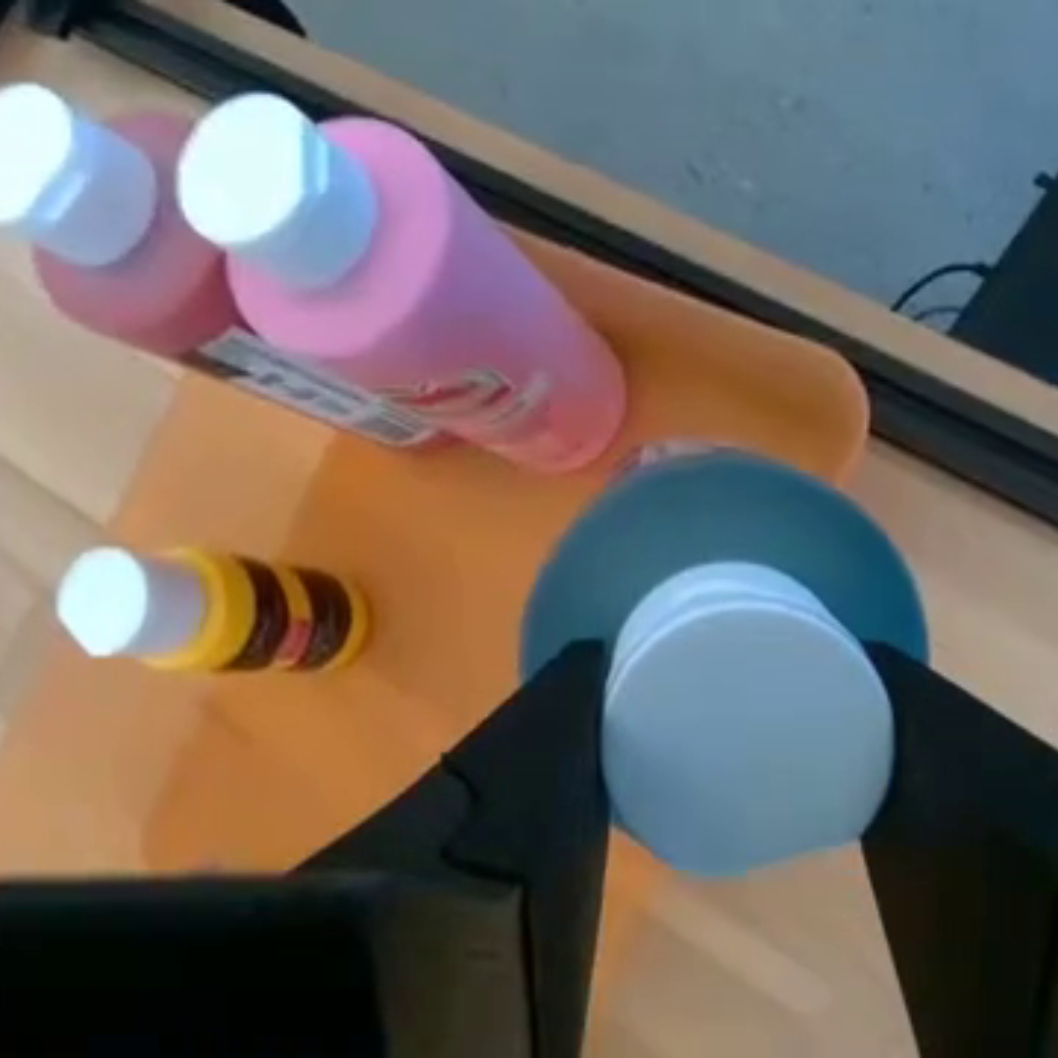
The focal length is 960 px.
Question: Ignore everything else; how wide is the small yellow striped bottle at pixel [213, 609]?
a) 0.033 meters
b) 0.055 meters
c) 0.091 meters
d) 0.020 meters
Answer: a

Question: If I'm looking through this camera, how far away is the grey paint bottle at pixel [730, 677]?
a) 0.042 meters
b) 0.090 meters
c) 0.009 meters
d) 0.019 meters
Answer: b

